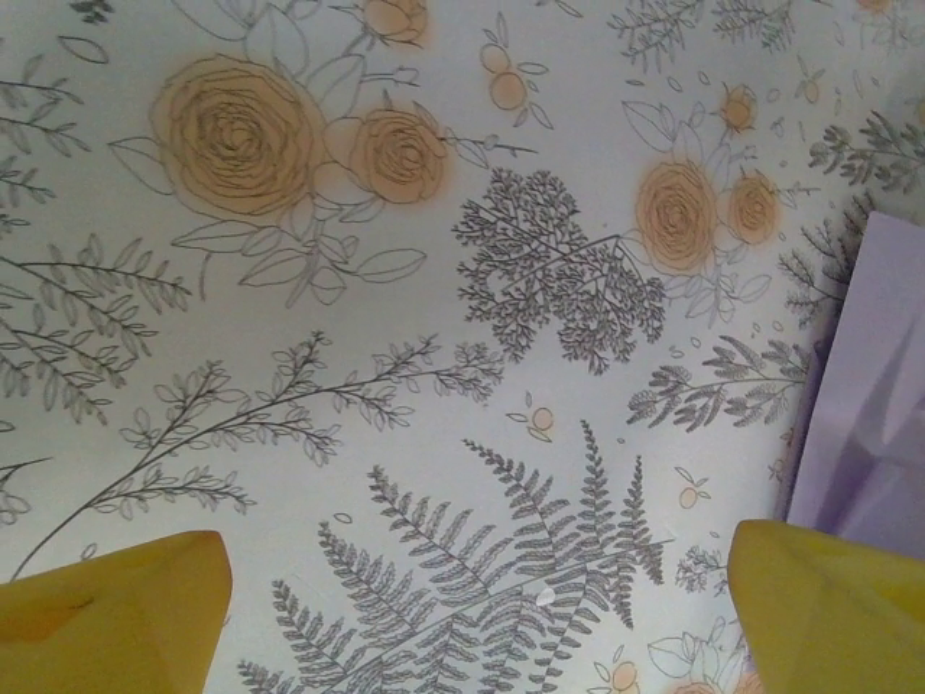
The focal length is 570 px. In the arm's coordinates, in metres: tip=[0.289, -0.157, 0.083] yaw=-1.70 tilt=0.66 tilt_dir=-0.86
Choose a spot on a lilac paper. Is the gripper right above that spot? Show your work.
Lilac paper: at (859, 490)
Going straight down, the gripper lands at: (362, 479)
Gap right in the picture ≈ 0.222 m
Gap up in the picture ≈ -0.028 m
Picture right, in the arm's axes = (cos(yaw), sin(yaw)) = (cos(-1.70), sin(-1.70)) = (-0.129, -0.992)
Picture up, in the arm's axes = (-sin(yaw), cos(yaw)) = (0.992, -0.129)
Move = gap right × picture right + gap up × picture up = 0.222 × (-0.129, -0.992) + (-0.028) × (0.992, -0.129) = (-0.056, -0.217) m
Target = tip + move = (0.289, -0.157) + (-0.056, -0.217) = (0.233, -0.374) m
Length of the move = √((-0.056)² + (-0.217)²) = 0.224 m
Lined up (within 0.02 m)? 0.224 ≥ 0.02, so no
